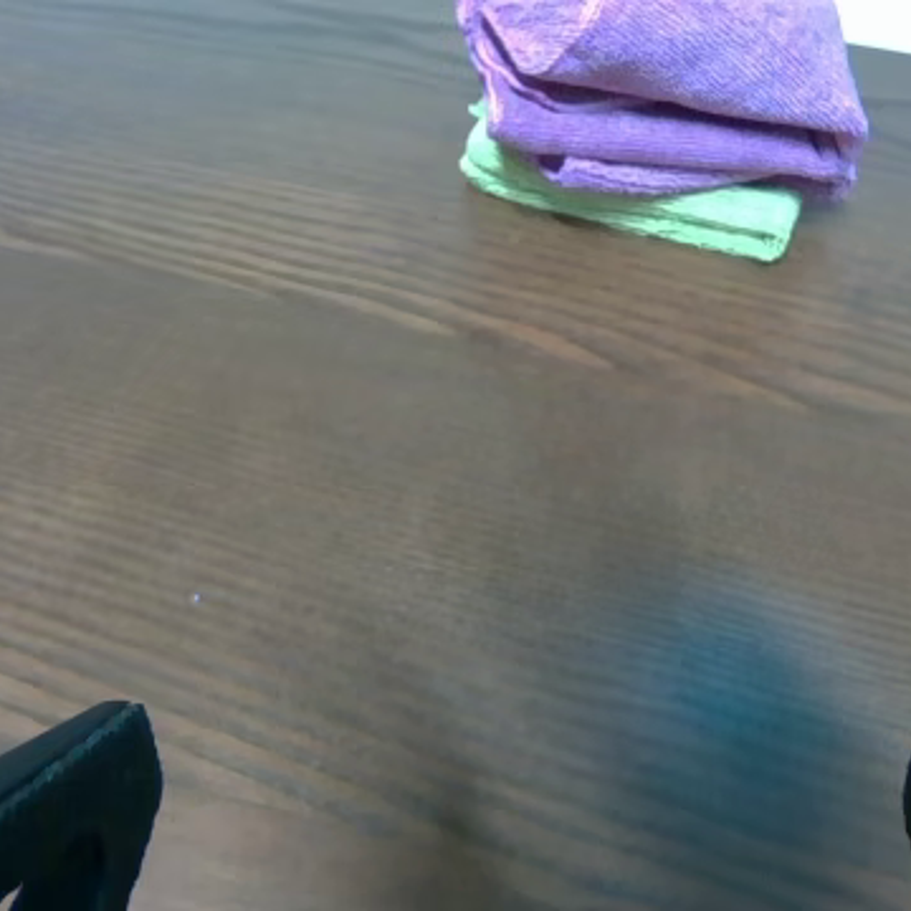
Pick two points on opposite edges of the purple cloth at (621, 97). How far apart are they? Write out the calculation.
Real size ≈ 14.6 cm
Edge pixels: (487, 97), (856, 97)
Size in the image = 856 − 487 = 369 px
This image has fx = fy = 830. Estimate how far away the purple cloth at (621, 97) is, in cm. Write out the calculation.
Distance = focal length × real size / size in the image = 830 × 14.6 / 369 = 32.8 cm
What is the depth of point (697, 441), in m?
0.292
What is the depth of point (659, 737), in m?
0.221
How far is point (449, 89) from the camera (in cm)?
44.9
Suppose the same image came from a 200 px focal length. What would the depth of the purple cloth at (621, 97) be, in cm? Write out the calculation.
Distance = focal length × real size / size in the image = 200 × 14.6 / 369 = 7.9 cm
